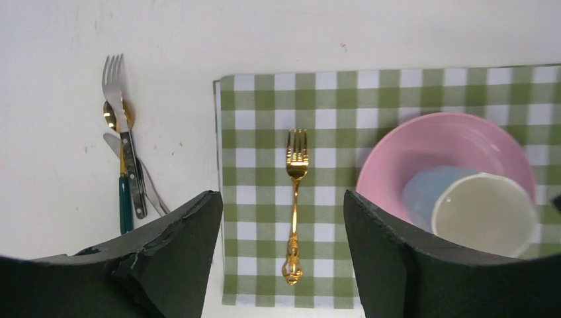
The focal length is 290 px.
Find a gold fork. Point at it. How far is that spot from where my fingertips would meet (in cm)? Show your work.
Where the fingertips would meet: pixel (281, 197), depth ≈ 14.9 cm
Gold fork: pixel (297, 152), depth ≈ 36.1 cm
Ahead = object depth − fingertip depth = 36.1 − 14.9 = 21.2 cm
Right of the fingertips ≈ 1.8 cm
Down from the fingertips ≈ -3.0 cm
Straight-line distance = √(ahead² + right² + down²) = √(21.2² + 1.8² + (-3.0)²) = 21.5 cm
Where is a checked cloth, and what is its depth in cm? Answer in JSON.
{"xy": [349, 106], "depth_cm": 35.2}
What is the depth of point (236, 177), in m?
0.37
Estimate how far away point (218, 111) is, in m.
0.36
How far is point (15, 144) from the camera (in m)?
0.39
